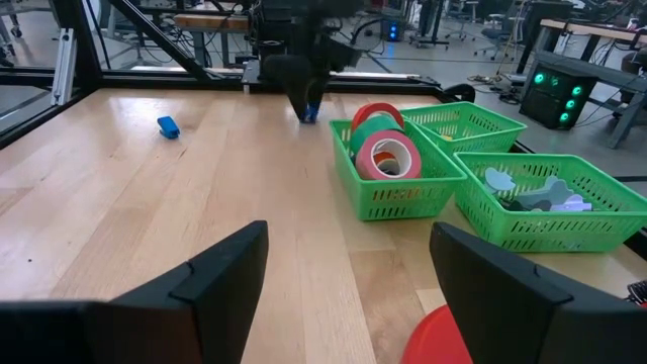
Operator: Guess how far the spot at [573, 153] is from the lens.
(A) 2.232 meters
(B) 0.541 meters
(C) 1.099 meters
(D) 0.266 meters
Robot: A
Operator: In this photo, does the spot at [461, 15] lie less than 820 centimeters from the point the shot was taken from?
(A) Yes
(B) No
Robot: A
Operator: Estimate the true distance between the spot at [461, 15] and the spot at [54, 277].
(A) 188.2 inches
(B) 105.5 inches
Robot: A
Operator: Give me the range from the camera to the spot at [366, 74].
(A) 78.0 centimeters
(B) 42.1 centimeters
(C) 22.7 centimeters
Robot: A
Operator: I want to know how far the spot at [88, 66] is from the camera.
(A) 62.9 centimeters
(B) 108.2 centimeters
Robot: A
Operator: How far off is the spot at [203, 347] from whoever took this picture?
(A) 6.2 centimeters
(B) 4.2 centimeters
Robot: A
